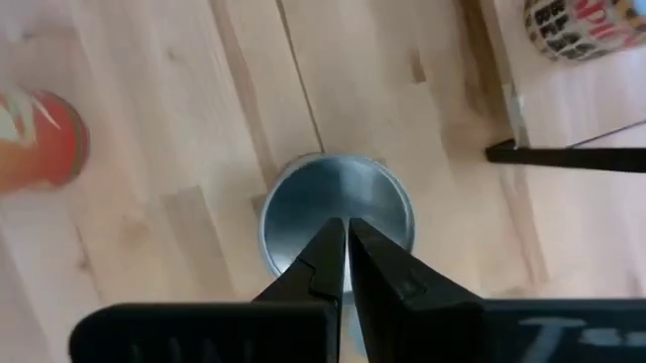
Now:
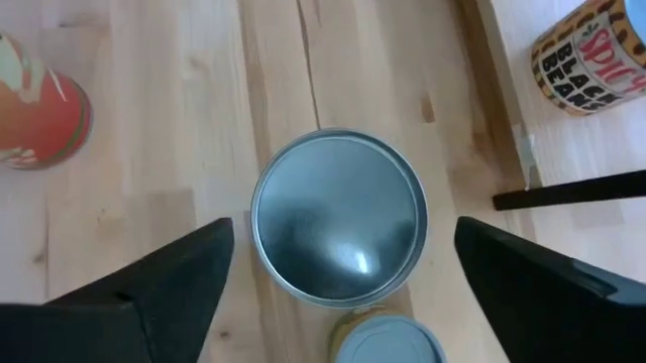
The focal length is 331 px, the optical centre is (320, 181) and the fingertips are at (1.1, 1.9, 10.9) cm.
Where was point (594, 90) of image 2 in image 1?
[586, 47]
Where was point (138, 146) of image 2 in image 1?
[139, 152]
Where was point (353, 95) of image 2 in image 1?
[340, 66]
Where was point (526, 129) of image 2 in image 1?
[516, 89]
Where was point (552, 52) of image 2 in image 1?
[545, 5]
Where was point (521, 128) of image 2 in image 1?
[511, 88]
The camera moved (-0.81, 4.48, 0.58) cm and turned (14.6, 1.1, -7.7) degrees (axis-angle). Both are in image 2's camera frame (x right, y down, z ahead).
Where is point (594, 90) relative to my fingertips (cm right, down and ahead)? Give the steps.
Same point in image 1: (586, 47)
Lens distortion: small
Corrected for the turn = (586, 47) rotated by (-14.6, -1.1, 7.7) degrees = (571, 172)
Parallax in y = 172 - 90 = 82 px
Pixels from centre = 172 - 181 = -9 px
Depth = (focal length * move down - pixels from centre * move ahead) / parallax = (331 * 4.48 - (-9) * 0.58) / 82 = (1482.88 - (-5.22)) / 82 = 1488.1 / 82 = 18.1 cm
Right of the camera ≈ 15.2 cm
Down from the camera ≈ -5.1 cm
From the fingertips = (right, down, depth) - fingertips = (15.2, -5.1, 18.1) - (1.1, 1.9, 10.9) = (14.1, -7.0, 7.2) cm
Between the fingers? no
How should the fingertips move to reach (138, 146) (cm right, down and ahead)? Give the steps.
Same point in image 1: (139, 152)
Lens distortion: small
Corrected for the turn = (139, 152) rotated by (-14.6, -1.1, 7.7) degrees = (130, 212)
Parallax in y = 212 - 146 = 66 px
Pixels from centre = 212 - 181 = 31 px
Depth = (focal length * move down - pixels from centre * move ahead) / parallax = (331 * 4.48 - 31 * 0.58) / 66 = (1482.88 - 17.98) / 66 = 1464.9 / 66 = 22.2 cm
Right of the camera = (x - centre x) * depth / focal length = (138 - 320) * 22.2 / 331 = -12.2 cm
Down from the camera = (y - centre y) * depth / focal length = (146 - 181) * 22.2 / 331 = -2.3 cm
From the fingertips = (right, down, depth) - fingertips = (-12.2, -2.3, 22.2) - (1.1, 1.9, 10.9) = (-13.3, -4.2, 11.3) cm
Between the fingers? no
